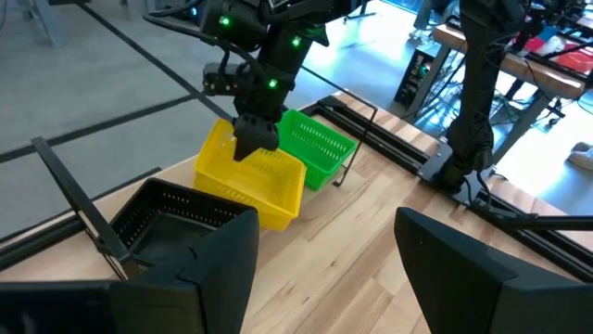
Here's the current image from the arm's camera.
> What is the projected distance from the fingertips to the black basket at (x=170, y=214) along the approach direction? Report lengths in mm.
Approx. 289 mm
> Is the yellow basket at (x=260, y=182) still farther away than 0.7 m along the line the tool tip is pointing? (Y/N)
N
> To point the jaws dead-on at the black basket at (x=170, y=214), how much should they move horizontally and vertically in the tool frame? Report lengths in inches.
Left: 7.8 in, down: 6.1 in
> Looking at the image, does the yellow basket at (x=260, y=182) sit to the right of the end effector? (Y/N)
N
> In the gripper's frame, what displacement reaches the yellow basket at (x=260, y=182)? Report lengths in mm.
Left: 78 mm, down: 140 mm, forward: 379 mm
